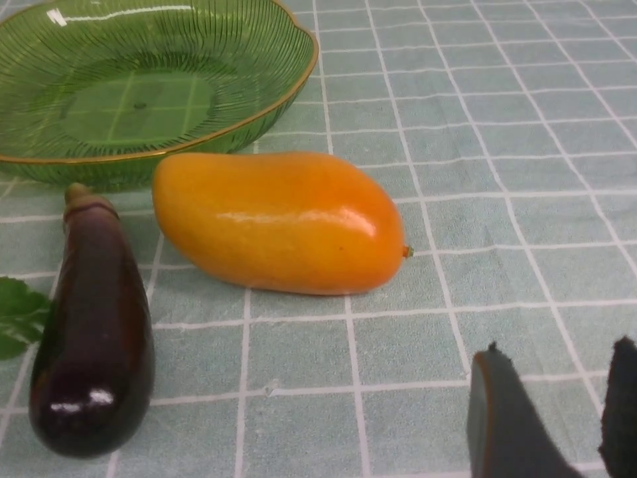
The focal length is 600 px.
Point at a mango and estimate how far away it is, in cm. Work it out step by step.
Pixel: (279, 223)
Opposite edges: (158, 223), (401, 223)
Size in pixels = 401 - 158 = 243 px
Real size ≈ 11.0 cm
Depth = focal length * real size / size in pixels = 600 * 11.0 / 243 = 27.2 cm
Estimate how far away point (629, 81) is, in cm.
43.1
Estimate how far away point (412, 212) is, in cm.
33.4
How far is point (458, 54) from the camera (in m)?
0.468
